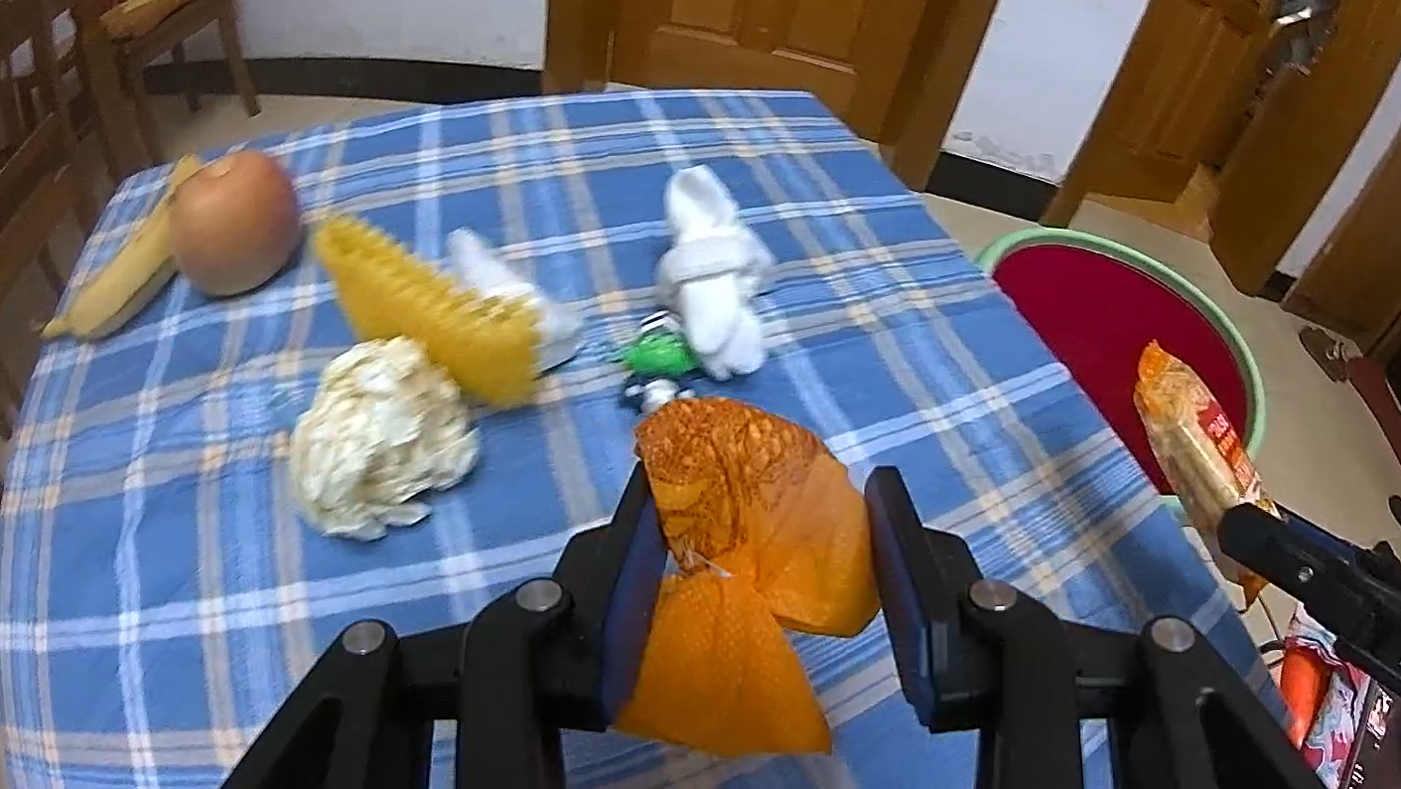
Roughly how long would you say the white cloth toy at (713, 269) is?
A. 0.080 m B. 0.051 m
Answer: A
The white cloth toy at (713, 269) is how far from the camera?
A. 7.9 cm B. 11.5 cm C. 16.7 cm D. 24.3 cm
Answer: D
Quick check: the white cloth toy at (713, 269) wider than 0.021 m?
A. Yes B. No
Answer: A
